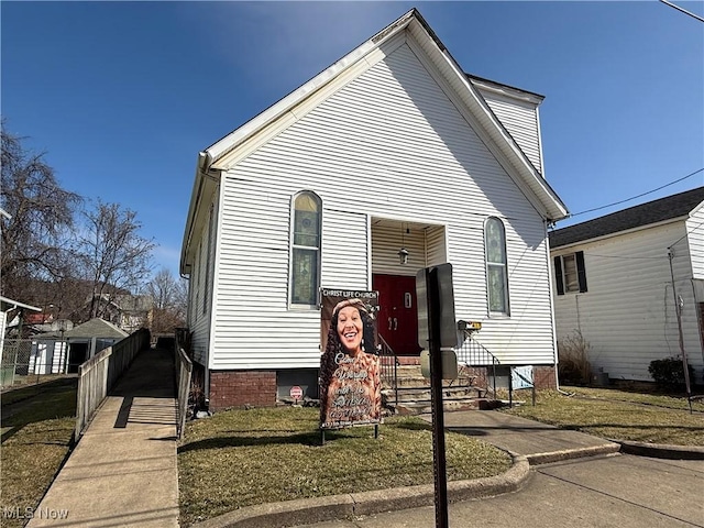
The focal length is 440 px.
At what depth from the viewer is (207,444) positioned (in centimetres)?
653

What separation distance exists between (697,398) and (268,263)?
43.2 ft

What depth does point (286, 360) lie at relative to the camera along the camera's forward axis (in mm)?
9812

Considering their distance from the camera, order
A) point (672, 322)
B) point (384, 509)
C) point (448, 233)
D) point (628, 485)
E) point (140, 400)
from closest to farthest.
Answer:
point (384, 509), point (628, 485), point (140, 400), point (448, 233), point (672, 322)

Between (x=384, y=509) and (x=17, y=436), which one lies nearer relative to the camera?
(x=384, y=509)

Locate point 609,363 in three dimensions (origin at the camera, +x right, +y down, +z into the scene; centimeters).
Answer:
(1054, 407, 1784)

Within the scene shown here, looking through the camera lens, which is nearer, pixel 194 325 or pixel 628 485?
pixel 628 485

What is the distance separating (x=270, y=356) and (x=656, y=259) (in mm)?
15374

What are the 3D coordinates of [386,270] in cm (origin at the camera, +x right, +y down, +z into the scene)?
(105, 18, 1317)

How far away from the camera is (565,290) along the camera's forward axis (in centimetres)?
2017

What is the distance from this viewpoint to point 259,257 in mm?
9938

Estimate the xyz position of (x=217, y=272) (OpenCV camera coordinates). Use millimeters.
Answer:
(-2921, 179, 9469)

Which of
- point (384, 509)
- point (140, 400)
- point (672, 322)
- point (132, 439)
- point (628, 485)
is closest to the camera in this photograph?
point (384, 509)

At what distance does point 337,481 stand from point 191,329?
1352 cm

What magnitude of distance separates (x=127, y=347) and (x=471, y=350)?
13075 millimetres

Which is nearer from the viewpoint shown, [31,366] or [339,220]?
[339,220]

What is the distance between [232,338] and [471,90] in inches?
373

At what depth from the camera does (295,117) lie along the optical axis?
1084cm

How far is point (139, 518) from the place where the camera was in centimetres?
422

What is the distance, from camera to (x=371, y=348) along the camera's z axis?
711 centimetres

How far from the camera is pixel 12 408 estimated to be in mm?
12234

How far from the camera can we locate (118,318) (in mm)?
51219

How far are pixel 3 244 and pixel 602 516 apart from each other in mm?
29800
